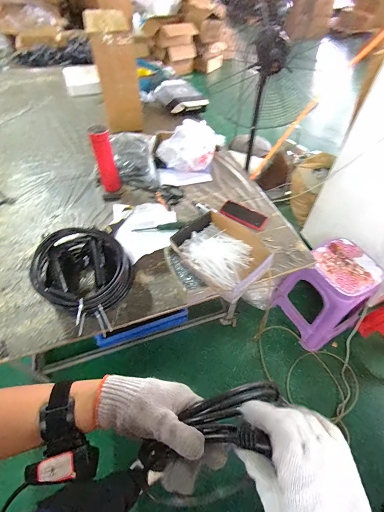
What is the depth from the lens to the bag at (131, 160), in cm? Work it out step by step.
Edges: (136, 132), (136, 187)
True size across the line of sight ~ 22.5 cm
Size in the image = 187 - 132 = 55 px
Focal length ~ 270 px
Distance = focal length * true size / size in the image = 270 * 22.5 / 55 = 110.5 cm
